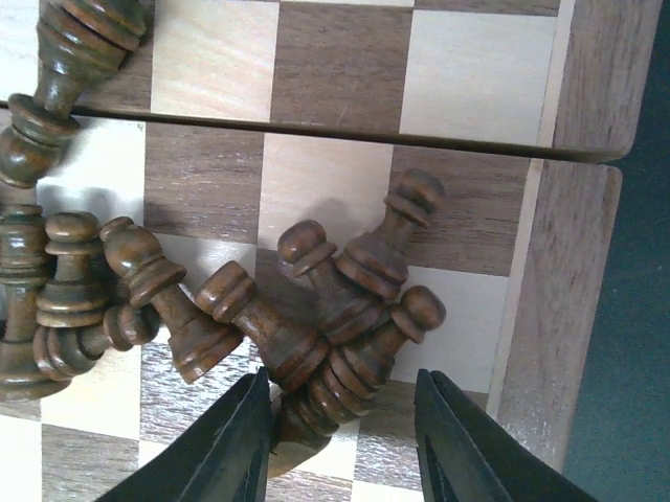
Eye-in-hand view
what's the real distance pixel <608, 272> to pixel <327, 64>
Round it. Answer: 10 cm
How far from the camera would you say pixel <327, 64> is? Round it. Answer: 9 cm
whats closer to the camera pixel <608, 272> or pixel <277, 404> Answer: Pixel <277, 404>
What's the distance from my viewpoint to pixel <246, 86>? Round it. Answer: 10 cm
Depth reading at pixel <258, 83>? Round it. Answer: 10 cm
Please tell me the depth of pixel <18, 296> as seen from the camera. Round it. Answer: 10 cm
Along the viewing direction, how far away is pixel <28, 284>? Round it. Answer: 10 cm
